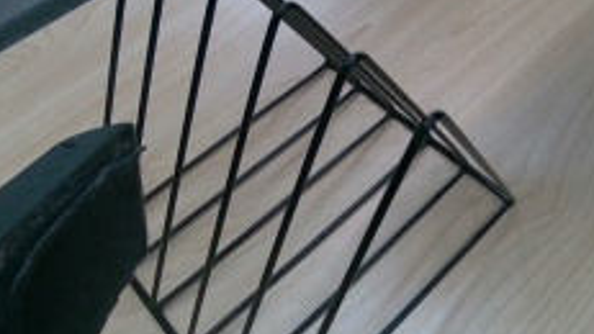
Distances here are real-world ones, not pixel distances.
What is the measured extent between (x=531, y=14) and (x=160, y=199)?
29.8 cm

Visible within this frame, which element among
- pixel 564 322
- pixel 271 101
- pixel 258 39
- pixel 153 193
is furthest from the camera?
pixel 258 39

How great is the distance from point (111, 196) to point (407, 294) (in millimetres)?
249

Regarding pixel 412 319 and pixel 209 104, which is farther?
pixel 209 104

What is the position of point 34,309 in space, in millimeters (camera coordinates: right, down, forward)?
(-29, 16, 66)

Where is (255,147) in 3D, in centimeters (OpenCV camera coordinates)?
(-2.6, -1.3, 36.5)

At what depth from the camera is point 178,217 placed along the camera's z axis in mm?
344

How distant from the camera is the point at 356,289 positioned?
1.018 ft

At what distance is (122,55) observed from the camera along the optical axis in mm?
420

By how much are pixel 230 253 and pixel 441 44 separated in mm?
210

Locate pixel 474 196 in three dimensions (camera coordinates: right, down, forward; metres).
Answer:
(0.106, 0.017, 0.331)

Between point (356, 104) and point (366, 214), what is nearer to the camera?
point (366, 214)

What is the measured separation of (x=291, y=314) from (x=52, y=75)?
253 millimetres

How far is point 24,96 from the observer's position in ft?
1.334

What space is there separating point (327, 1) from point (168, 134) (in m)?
0.163

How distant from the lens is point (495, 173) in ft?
1.103

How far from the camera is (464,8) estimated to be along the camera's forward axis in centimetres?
41.3

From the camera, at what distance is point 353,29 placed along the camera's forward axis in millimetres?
412

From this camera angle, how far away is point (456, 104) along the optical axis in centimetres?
36.7

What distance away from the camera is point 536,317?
0.292m

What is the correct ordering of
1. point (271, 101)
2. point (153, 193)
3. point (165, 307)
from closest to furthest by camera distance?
point (165, 307), point (153, 193), point (271, 101)

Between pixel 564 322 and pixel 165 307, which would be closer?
pixel 564 322

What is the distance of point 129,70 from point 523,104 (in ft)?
0.914
